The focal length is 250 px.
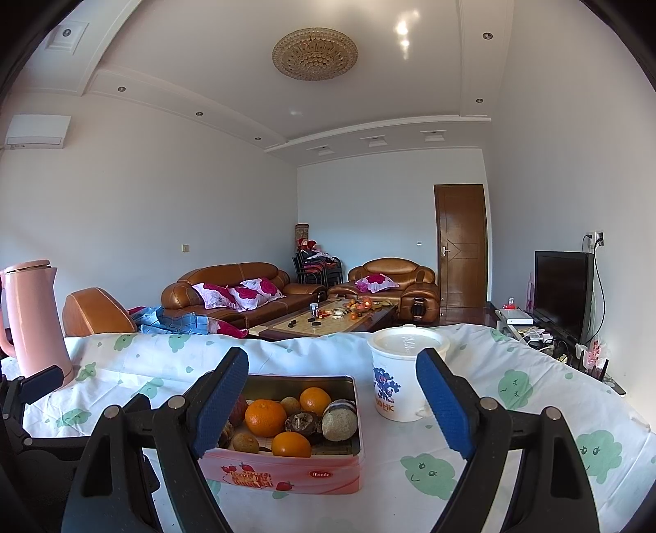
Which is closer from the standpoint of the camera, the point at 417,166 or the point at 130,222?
the point at 130,222

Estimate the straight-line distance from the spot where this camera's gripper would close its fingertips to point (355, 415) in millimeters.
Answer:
138

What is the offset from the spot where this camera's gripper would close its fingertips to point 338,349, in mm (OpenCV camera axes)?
(10, 68, 252)

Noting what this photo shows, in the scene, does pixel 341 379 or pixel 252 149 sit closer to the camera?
pixel 341 379

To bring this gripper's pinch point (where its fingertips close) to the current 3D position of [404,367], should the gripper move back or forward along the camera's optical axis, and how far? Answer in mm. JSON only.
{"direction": "forward", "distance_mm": 117}

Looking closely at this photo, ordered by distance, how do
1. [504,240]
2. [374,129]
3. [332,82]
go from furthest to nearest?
[374,129] → [504,240] → [332,82]

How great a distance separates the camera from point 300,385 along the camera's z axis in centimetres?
30.8

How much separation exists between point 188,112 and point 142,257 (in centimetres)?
192.7

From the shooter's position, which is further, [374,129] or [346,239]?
[346,239]

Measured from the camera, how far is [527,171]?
6.057 feet

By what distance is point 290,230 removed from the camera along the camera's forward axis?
4662mm

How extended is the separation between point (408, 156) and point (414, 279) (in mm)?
2257

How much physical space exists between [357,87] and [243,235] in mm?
2620

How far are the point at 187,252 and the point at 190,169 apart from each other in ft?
3.59

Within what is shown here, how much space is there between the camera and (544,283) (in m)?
1.32

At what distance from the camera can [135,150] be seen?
6.143 feet

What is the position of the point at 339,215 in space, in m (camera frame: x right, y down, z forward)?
(0.162, -1.236, 4.580)

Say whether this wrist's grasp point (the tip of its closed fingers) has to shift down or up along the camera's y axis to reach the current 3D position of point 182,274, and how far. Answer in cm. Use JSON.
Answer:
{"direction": "up", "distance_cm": 13.1}

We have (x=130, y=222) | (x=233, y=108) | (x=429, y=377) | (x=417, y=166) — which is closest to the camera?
(x=429, y=377)

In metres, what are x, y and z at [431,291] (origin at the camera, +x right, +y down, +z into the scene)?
(1.328, 0.123, 3.149)

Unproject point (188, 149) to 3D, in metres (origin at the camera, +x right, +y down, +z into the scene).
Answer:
(-1.849, -1.725, 2.553)

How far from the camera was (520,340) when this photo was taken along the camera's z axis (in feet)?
3.91

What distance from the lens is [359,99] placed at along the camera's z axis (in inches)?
101.31

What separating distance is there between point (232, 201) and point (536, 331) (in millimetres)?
3841

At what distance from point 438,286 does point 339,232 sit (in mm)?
2037

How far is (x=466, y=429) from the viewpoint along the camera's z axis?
0.06m

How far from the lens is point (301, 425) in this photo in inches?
9.02
